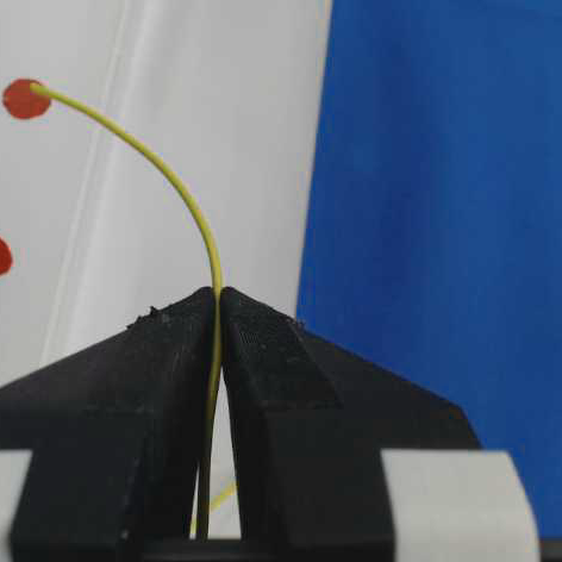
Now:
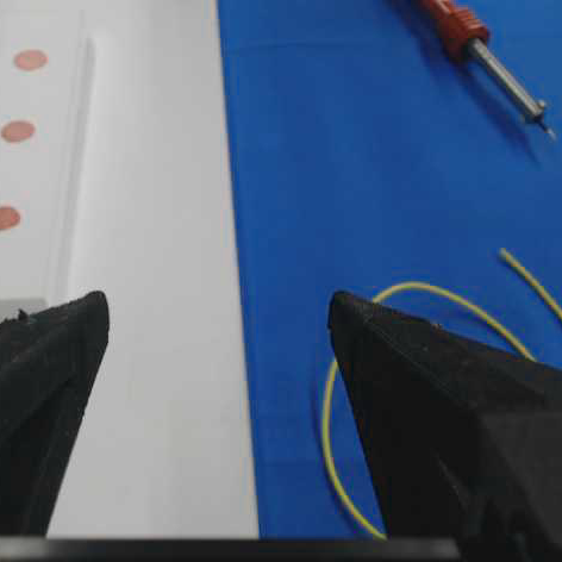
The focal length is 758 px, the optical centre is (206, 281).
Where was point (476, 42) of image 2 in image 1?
out of view
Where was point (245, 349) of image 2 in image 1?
hidden
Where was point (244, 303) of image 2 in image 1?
hidden
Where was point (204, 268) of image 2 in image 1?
hidden
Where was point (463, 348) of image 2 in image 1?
on the gripper
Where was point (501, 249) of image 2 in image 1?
out of view
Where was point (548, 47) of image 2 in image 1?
out of view
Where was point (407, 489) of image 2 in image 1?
on the gripper
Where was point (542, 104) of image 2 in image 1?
out of view
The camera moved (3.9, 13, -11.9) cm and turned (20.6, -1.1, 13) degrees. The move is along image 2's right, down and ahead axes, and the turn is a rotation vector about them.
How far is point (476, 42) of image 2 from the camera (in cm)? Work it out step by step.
Same point in image 1: out of view, so can't triangulate
Depth by eye ≈ 44.0 cm
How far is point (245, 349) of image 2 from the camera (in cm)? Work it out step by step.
Same point in image 1: hidden, so can't triangulate
Depth by eye ≈ 34.0 cm
